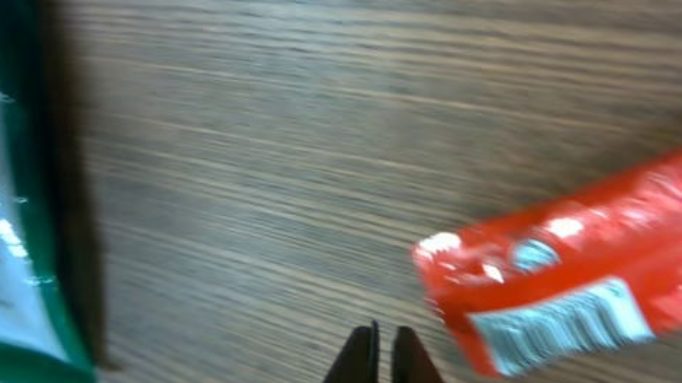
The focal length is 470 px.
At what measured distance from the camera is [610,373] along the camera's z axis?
0.307 ft

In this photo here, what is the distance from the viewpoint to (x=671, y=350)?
8.7cm

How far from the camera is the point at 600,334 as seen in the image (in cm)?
8.0

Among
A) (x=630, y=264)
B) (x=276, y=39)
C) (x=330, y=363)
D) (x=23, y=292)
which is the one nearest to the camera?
(x=630, y=264)

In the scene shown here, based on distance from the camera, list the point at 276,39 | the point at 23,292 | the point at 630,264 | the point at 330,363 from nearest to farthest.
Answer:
1. the point at 630,264
2. the point at 276,39
3. the point at 330,363
4. the point at 23,292

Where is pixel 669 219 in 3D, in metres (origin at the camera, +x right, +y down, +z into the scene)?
(0.053, 0.005, 0.070)

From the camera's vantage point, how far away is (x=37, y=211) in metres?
0.152

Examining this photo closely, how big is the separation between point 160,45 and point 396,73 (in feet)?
0.212

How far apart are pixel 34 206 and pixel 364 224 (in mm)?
106

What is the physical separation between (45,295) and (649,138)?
0.176 meters

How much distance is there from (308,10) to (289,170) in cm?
3.7

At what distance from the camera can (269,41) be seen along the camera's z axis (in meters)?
0.108

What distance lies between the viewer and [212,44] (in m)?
0.115

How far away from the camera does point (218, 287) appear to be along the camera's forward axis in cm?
13.9

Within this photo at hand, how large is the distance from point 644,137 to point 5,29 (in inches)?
6.19

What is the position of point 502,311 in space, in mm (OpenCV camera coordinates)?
(31, 23, 88)

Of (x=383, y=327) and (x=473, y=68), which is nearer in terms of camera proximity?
(x=473, y=68)

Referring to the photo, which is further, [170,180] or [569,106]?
[170,180]

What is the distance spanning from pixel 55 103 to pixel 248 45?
0.243ft

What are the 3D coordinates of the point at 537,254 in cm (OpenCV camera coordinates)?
(3.6, 1.1, 8.2)

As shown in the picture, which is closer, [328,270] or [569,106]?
[569,106]

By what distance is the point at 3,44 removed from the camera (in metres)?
0.133

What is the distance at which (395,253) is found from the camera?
0.357 feet
